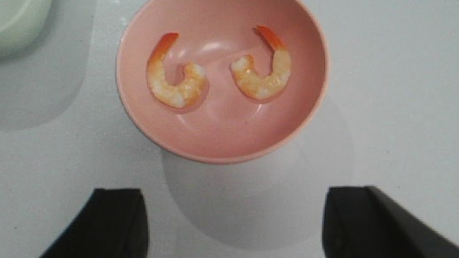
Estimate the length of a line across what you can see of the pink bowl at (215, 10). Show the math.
Actual size ≈ 13.3 cm
Edge pixels: (117, 68), (327, 68)
Size in the image = 327 - 117 = 210 px
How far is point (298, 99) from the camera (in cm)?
29.2
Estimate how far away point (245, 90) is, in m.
0.317
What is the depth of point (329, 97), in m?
0.325
